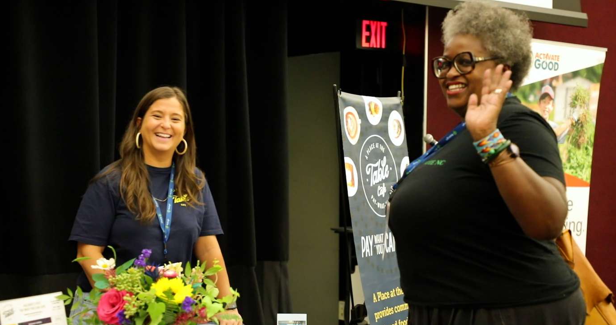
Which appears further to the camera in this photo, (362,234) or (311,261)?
(311,261)

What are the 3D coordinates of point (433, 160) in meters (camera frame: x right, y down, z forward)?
(0.28, 0.00, 1.53)

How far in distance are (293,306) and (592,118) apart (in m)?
2.39

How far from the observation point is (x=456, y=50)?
1542 millimetres

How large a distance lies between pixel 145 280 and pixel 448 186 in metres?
0.80

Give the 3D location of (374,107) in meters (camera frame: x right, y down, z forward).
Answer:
(0.35, -0.29, 3.56)

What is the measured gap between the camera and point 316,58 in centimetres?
468

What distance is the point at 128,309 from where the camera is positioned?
5.31ft

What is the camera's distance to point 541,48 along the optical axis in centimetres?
416

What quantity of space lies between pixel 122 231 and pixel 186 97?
0.96m

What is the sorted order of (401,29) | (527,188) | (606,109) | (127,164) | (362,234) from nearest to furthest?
(527,188)
(127,164)
(362,234)
(401,29)
(606,109)

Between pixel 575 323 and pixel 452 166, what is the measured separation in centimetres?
44

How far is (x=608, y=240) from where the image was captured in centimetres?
538

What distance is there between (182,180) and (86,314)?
31.7 inches

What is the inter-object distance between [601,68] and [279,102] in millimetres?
2347

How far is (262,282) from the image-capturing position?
3.48 metres

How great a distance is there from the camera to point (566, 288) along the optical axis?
1.47 meters

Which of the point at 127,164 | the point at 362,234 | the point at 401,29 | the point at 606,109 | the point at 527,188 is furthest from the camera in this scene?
the point at 606,109

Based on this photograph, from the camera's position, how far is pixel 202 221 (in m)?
2.61

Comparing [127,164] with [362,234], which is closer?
[127,164]

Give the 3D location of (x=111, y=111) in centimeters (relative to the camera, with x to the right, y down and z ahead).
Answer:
(-84, -22, 291)

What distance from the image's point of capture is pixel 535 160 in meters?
1.37

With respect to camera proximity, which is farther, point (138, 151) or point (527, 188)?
point (138, 151)
